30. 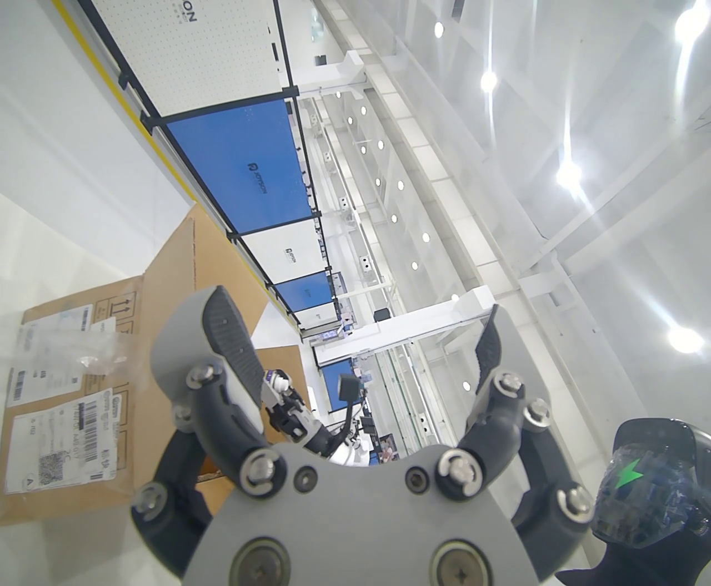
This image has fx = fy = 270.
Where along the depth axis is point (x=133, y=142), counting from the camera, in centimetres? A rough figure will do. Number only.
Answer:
165
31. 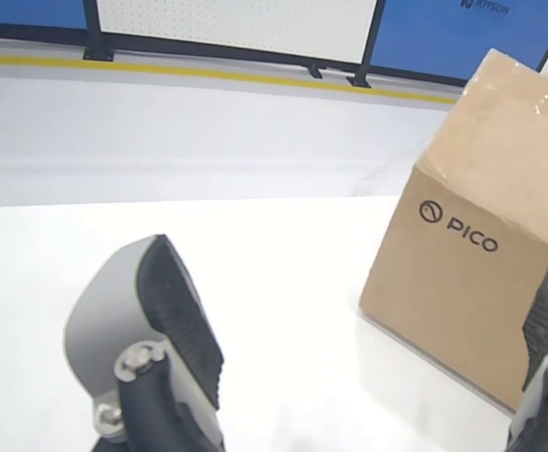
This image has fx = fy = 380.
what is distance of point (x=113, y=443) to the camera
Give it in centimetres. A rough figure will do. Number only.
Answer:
9
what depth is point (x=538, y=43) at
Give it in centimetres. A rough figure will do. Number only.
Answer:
235
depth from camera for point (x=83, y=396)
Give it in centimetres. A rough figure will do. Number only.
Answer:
30
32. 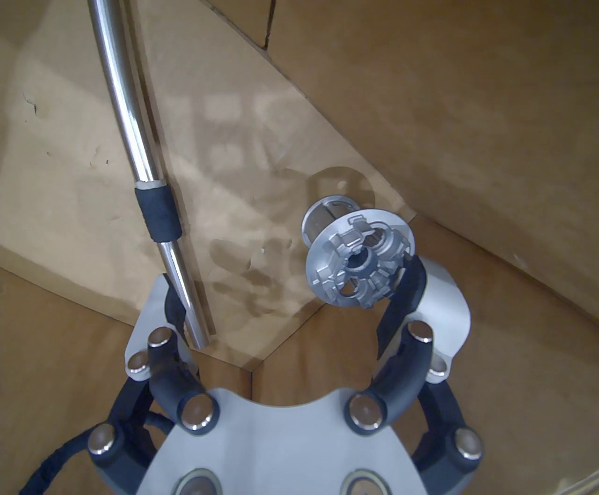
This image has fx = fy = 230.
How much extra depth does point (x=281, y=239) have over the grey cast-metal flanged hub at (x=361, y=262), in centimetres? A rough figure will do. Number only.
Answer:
4
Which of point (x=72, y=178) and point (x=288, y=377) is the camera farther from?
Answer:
point (x=288, y=377)
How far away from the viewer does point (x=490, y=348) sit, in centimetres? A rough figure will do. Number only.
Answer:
10
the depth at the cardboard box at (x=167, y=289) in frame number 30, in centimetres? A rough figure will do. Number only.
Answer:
26
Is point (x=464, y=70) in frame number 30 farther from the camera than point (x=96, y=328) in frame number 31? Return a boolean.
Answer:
True
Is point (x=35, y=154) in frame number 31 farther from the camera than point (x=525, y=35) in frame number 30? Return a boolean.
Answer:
False
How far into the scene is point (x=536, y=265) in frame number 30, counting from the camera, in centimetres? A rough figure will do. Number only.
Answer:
488
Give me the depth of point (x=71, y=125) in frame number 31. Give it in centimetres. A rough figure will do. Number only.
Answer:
172
